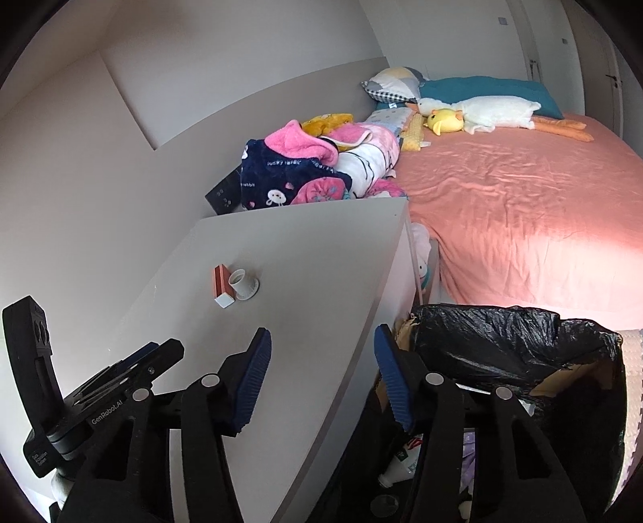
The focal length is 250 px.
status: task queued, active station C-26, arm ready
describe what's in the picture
A bedroom seen from a gripper camera, with a pink-covered bed, a pile of colorful clothes, a white surface holding a small white cup-like item and a red and white box, and a bin lined with a black bag.
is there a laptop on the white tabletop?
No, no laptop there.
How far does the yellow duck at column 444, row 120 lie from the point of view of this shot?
Relative to the camera, the yellow duck at column 444, row 120 sits at a depth of 98.1 centimeters.
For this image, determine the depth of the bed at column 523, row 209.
Measured from the camera, the bed at column 523, row 209 is 54.7 centimeters away.
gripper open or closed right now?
Open
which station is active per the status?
The active station is C-26.
